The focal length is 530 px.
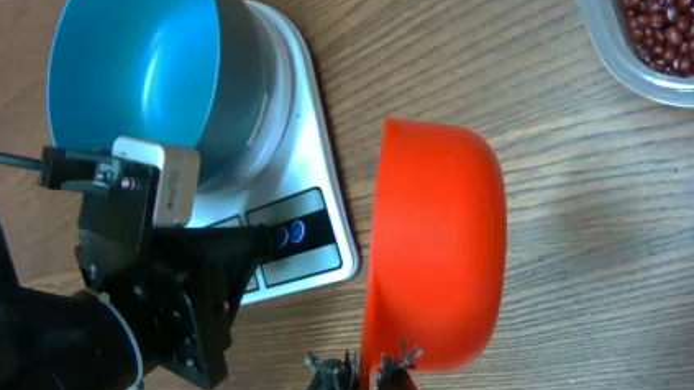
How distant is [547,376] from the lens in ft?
0.941

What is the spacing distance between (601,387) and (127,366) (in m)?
0.242

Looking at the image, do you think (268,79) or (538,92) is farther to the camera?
(268,79)

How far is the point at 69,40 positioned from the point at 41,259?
0.282 meters

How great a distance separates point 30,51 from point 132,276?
43.9cm

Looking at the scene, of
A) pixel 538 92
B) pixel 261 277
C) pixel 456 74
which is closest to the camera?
pixel 538 92

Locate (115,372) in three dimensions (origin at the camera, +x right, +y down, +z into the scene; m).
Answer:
(-0.111, 0.086, 0.261)

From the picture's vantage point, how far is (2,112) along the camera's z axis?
61.9cm

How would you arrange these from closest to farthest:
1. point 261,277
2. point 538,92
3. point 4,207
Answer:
point 538,92 → point 261,277 → point 4,207

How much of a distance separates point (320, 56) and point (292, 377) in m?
0.230

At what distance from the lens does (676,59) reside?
0.729ft

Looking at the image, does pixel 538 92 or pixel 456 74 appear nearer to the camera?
pixel 538 92

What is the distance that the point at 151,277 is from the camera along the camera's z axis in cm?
27.7

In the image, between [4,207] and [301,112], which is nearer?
[301,112]

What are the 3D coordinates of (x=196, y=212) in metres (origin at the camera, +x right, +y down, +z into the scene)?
(-0.113, 0.013, 0.408)

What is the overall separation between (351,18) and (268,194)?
13.4 centimetres

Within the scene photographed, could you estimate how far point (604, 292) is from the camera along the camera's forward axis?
0.273 m

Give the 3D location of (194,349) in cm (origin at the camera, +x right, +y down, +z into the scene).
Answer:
(-7.8, 8.0, 27.9)

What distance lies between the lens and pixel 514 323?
298 millimetres

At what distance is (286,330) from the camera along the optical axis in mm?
387

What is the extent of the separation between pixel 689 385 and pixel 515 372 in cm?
8.6

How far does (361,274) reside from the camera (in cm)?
35.5

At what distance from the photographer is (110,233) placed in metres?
0.272
